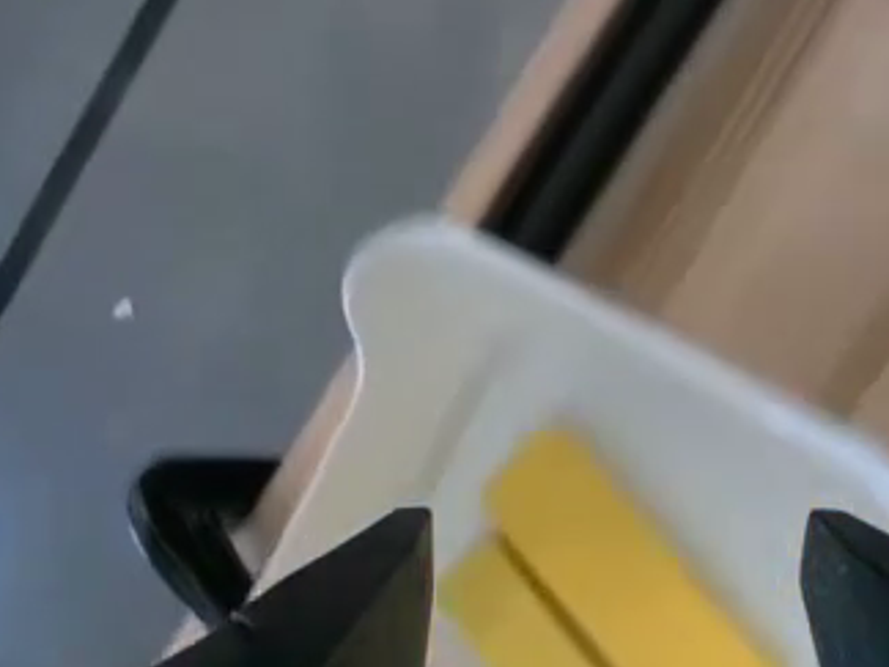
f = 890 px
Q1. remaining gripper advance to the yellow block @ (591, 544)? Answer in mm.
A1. approximately 115 mm

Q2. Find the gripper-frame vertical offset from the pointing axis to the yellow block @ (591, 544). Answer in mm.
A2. 63 mm down

